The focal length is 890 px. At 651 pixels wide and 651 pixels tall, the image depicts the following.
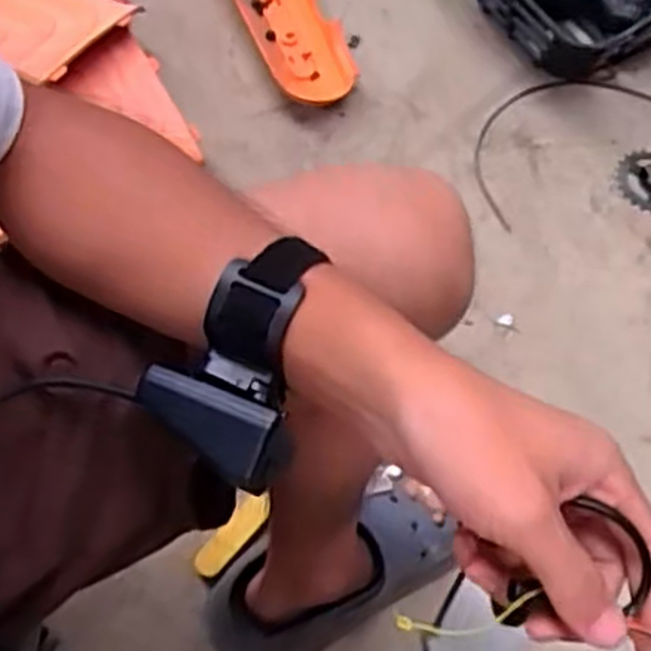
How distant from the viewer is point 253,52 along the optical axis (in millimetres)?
1036

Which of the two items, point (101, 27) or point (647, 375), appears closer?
point (647, 375)

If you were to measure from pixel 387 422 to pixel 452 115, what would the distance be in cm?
73.5

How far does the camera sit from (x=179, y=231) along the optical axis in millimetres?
386

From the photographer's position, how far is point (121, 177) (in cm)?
39.3

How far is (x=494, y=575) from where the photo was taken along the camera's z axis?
36.2 cm

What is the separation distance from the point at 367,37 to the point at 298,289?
0.769m

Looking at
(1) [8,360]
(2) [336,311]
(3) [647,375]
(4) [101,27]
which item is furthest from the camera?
(4) [101,27]

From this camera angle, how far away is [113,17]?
986 millimetres

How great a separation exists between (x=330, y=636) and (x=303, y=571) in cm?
7.4

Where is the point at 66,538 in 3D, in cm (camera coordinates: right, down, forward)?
(-13.6, 11.0, 48.7)

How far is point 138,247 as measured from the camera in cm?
38.8

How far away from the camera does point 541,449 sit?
332mm

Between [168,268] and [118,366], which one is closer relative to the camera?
[168,268]

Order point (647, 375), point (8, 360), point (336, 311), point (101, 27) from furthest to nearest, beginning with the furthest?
point (101, 27), point (647, 375), point (8, 360), point (336, 311)

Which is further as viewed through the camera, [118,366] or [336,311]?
[118,366]

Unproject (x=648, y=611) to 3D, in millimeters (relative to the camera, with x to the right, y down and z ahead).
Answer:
(125, 109, 358)

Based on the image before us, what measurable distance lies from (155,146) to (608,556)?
26.1 cm

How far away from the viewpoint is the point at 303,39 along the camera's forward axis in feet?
3.423

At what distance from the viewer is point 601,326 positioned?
900 millimetres

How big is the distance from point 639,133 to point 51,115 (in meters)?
0.799

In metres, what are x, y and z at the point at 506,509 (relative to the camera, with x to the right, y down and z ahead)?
(0.065, 0.065, 0.328)

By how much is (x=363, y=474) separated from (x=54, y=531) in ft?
0.689
